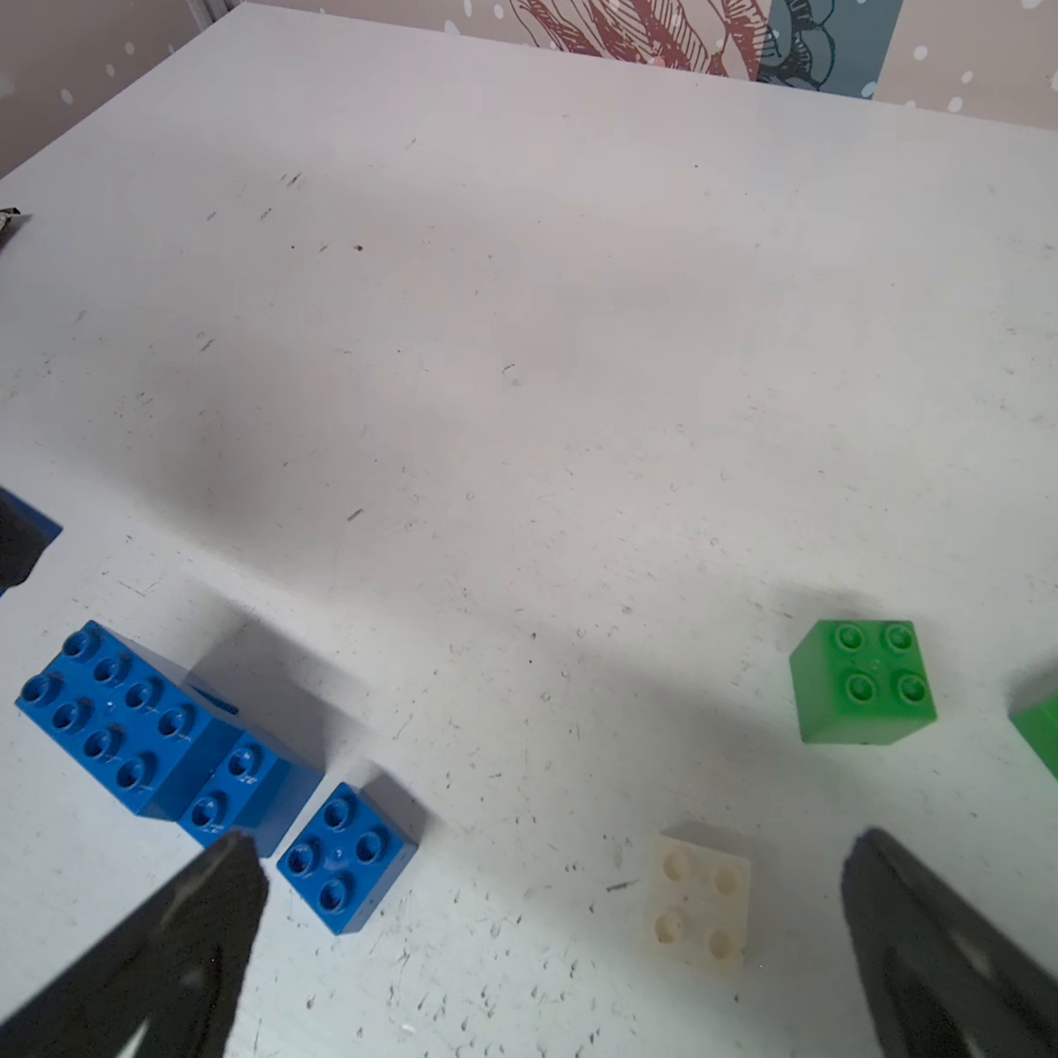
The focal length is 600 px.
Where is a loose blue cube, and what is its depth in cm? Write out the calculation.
Position in the image: (343, 857)
Endpoints: (303, 828), (384, 892)
Span in pixels = √((384 - 303)² + (892 - 828)²) = 103 px
True span ≈ 3.4 cm
Distance = focal length × true span / span in pixels = 600 × 3.4 / 103 = 19.8 cm
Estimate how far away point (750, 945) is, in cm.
19.6
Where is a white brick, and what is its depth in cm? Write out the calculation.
Position in the image: (704, 901)
Endpoints: (646, 893), (749, 913)
Span in pixels = √((749 - 646)² + (913 - 893)²) = 105 px
True span ≈ 3.2 cm
Distance = focal length × true span / span in pixels = 600 × 3.2 / 105 = 18.3 cm
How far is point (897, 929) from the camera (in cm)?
8.2
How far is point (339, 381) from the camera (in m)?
0.331
